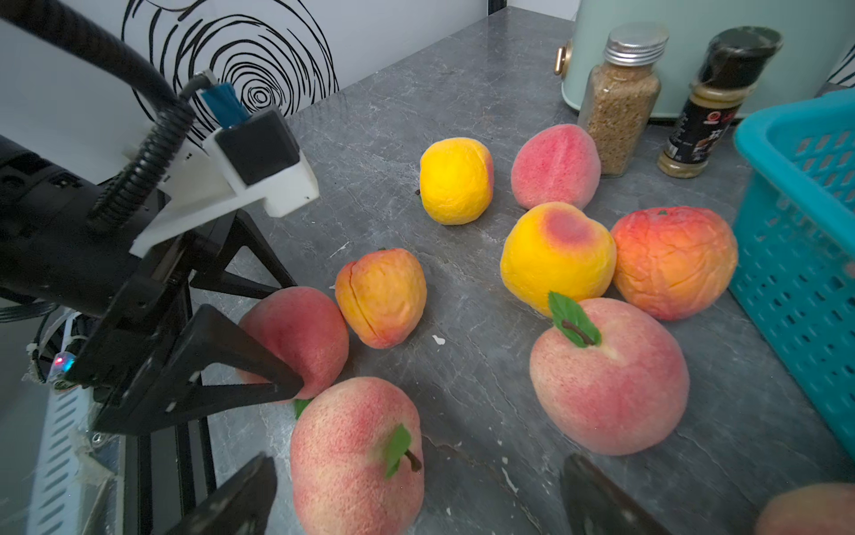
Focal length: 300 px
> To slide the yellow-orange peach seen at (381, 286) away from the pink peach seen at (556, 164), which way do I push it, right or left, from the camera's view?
left
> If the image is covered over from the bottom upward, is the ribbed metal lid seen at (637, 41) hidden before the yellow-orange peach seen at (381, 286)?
no
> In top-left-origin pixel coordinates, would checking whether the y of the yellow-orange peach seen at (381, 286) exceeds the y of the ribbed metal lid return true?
yes
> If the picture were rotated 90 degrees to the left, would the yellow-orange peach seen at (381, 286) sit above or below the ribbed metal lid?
below
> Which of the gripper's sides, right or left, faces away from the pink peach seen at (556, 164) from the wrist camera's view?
left
